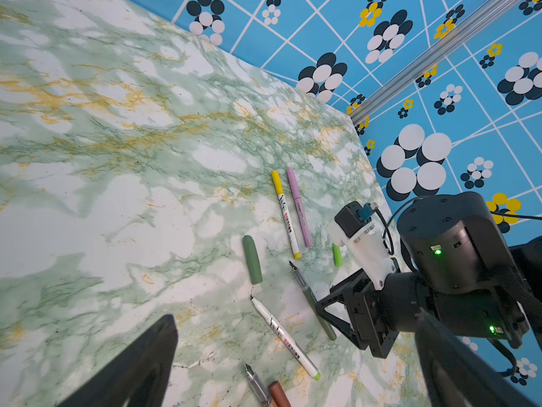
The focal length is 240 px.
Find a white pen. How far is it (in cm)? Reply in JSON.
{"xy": [281, 331], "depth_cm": 29.6}
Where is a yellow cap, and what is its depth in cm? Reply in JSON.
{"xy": [276, 176], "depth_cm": 41.3}
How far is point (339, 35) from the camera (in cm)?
59.1
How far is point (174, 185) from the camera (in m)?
0.291
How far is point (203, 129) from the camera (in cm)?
35.9
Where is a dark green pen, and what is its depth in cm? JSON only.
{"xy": [307, 291], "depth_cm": 35.5}
